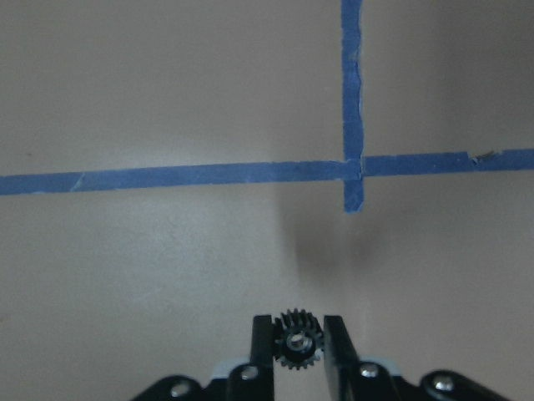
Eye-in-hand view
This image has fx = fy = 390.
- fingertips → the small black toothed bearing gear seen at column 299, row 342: 3 mm
